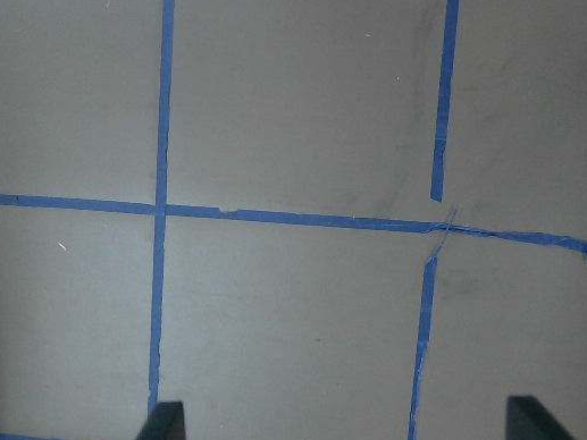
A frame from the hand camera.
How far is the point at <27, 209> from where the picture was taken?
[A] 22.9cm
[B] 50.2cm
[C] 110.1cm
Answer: [B]
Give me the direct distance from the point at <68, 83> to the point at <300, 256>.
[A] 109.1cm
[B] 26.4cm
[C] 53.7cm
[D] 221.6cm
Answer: [B]
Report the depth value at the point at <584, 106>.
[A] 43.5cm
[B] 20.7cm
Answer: [A]
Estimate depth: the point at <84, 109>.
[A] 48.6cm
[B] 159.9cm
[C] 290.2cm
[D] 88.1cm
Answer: [A]
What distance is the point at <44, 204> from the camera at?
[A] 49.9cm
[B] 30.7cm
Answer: [A]
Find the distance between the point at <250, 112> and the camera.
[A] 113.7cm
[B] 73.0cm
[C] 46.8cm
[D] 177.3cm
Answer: [C]
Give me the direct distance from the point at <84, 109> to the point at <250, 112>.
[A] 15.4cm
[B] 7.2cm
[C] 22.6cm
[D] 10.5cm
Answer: [A]
